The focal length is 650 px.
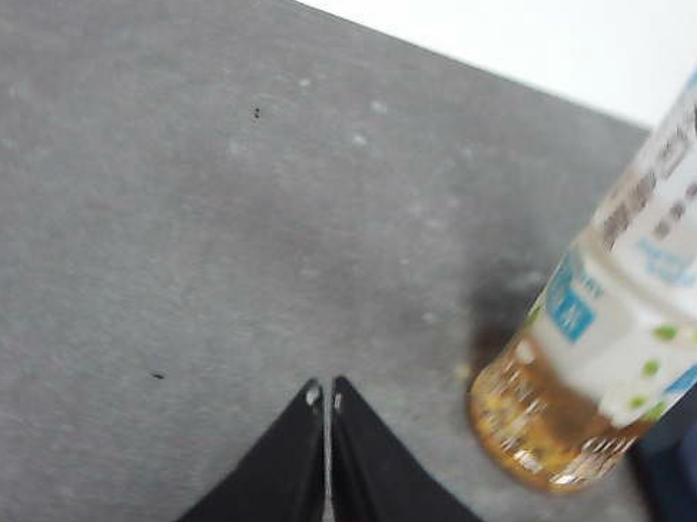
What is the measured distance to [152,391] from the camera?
0.245 meters

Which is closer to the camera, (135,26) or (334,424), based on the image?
(334,424)

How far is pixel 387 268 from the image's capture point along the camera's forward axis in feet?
1.163

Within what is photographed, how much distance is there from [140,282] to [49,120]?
0.131 metres

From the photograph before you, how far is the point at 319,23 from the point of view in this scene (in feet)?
2.062

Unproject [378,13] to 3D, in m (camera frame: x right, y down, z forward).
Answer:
(0.030, -0.251, 0.652)

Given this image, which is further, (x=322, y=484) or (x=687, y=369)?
(x=687, y=369)

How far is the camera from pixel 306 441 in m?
0.096

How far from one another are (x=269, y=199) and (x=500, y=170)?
21.7cm

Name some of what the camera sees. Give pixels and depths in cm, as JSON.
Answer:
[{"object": "oolong bottle", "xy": [640, 313], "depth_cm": 22.0}]

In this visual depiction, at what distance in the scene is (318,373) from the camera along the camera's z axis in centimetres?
27.9

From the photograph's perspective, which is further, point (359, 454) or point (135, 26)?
point (135, 26)

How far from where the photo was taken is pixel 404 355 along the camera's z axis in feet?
1.007

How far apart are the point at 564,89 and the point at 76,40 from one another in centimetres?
49.1

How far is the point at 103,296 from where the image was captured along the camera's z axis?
0.890 feet

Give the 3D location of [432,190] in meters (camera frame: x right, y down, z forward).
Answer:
(0.057, -0.048, 0.442)

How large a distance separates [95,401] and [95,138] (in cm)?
17.5

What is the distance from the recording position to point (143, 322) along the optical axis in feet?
0.881
